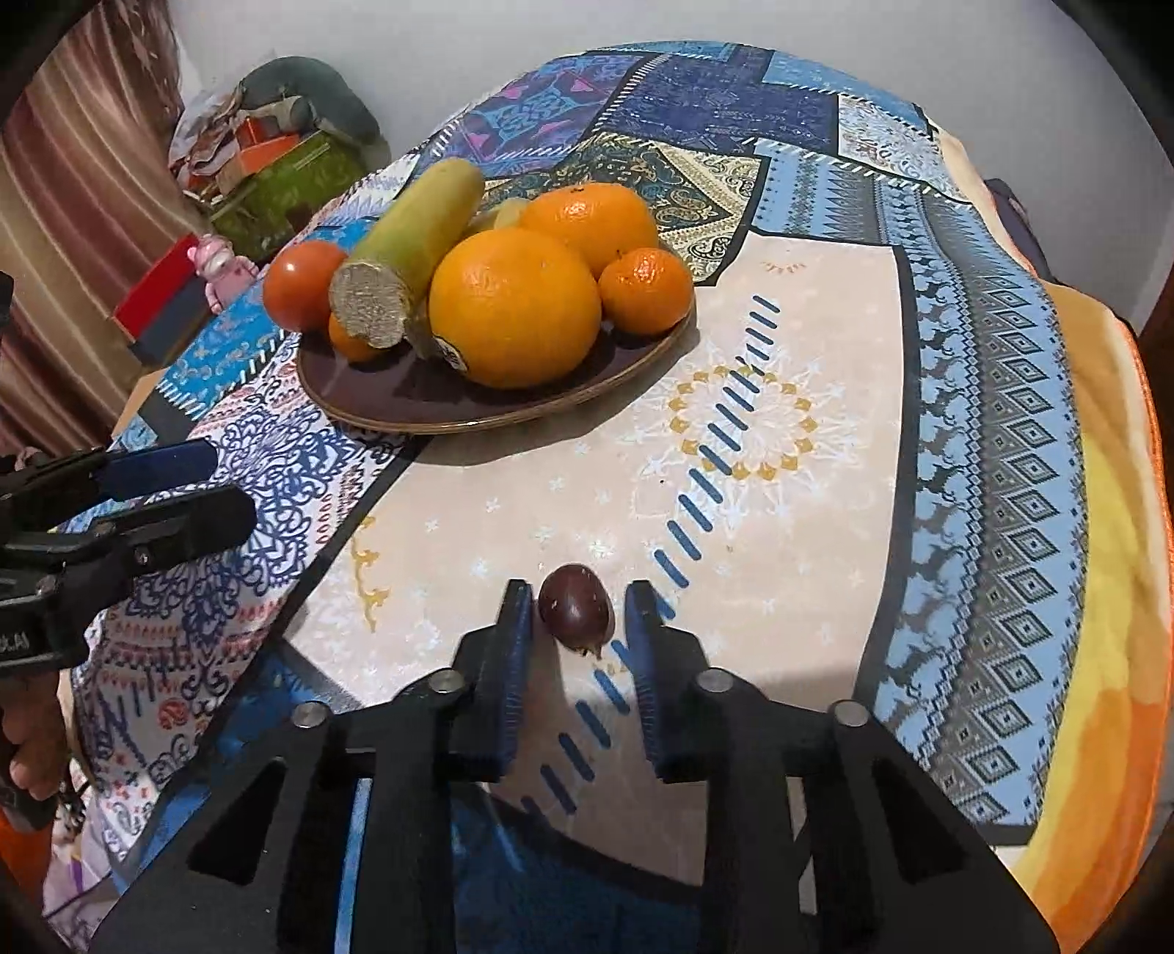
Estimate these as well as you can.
Q1. Provide the 3D position vector of the yellow-green corn cob in the camera's frame, axes x right, y up, z forward, in cm.
A1. -5.7, 8.8, 13.5

